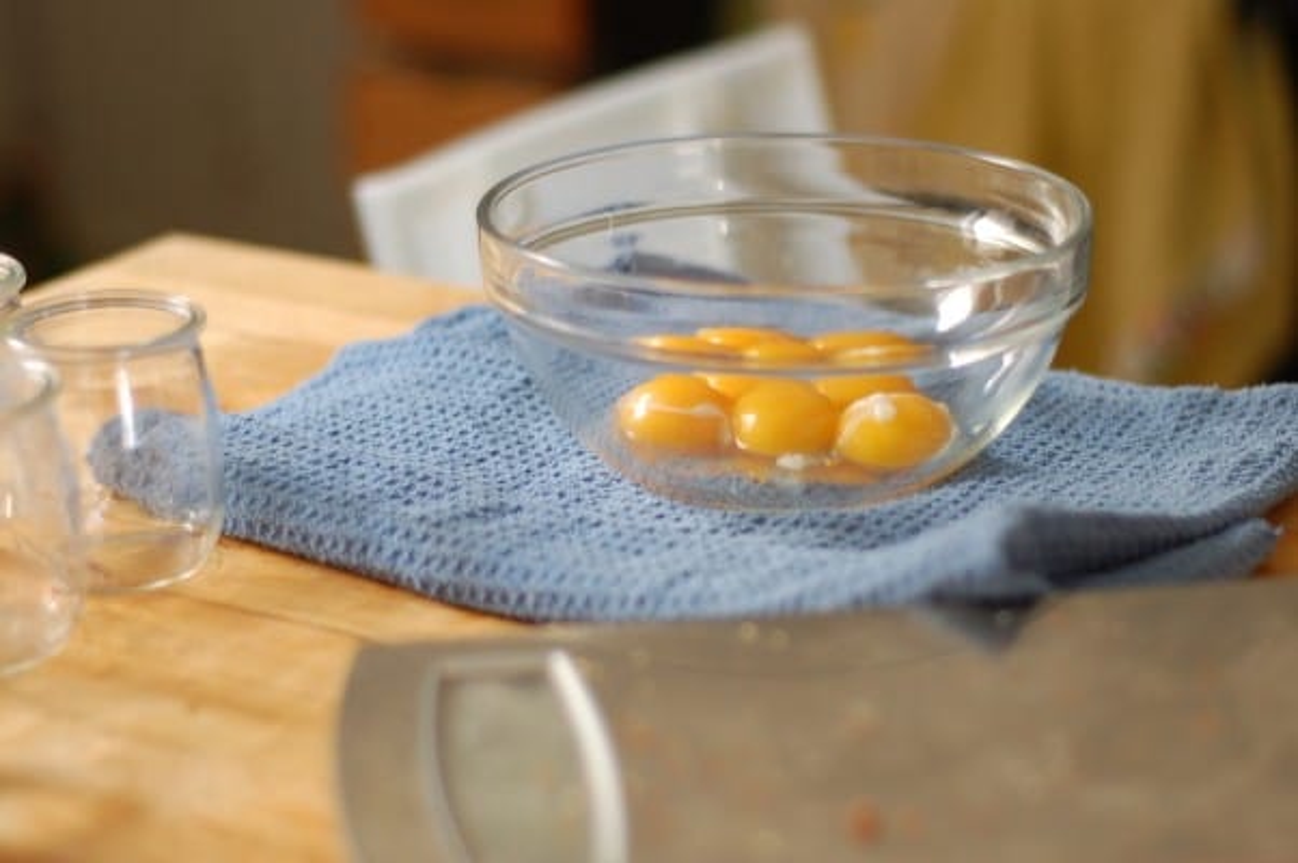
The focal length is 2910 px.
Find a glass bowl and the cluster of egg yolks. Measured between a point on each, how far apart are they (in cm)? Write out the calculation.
Glass bowl: pixel (783, 307), depth ≈ 90.6 cm
Cluster of egg yolks: pixel (790, 402), depth ≈ 93.6 cm
Offset in the image plane ≈ 2.9 cm
Depth offset = 93.6 - 90.6 = 3.0 cm
Distance = √(offset in the image plane² + depth offset²) = √(2.9² + 3.0²) = 4.2 cm
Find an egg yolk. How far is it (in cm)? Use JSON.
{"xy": [893, 430], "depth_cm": 93.9}
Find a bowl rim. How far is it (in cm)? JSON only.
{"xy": [781, 288], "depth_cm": 89.7}
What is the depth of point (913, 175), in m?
1.066
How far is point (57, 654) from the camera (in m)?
0.872
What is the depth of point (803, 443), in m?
0.942
